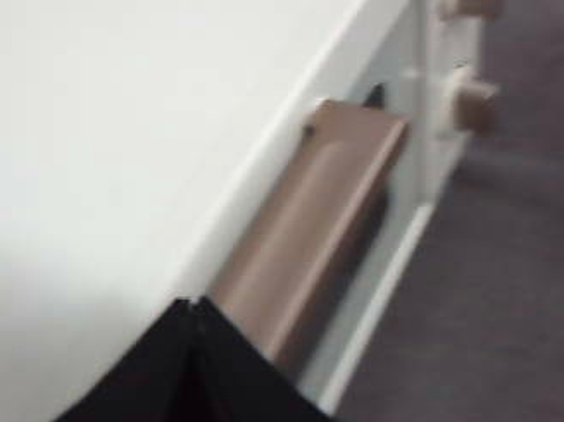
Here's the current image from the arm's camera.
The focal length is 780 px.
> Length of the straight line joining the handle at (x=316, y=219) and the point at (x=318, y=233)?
About 0.2 inches.
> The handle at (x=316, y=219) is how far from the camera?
Looks like 8.5 inches.
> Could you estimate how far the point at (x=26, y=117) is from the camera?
About 9.4 inches.
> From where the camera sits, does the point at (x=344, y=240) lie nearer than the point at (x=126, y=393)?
No
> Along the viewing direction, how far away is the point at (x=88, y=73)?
Looks like 9.7 inches.
